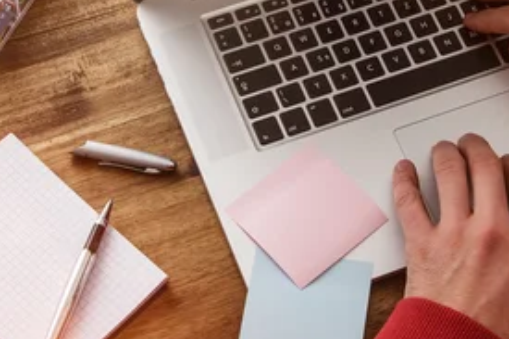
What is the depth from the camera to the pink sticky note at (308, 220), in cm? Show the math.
Edges: (263, 251), (351, 178)
Physical span across the view ≈ 9.7 cm
Span in the image = √((351 - 263)² + (251 - 178)²) = 114 px
Focal length ≈ 1180 px
Depth = focal length × physical span / span in the image = 1180 × 9.7 / 114 = 100.4 cm
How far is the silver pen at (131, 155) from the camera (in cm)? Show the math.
Edges: (74, 148), (176, 168)
Physical span across the view ≈ 9.1 cm
Span in the image = √((176 - 74)² + (168 - 148)²) = 104 px
Depth = focal length × physical span / span in the image = 1180 × 9.1 / 104 = 103.2 cm
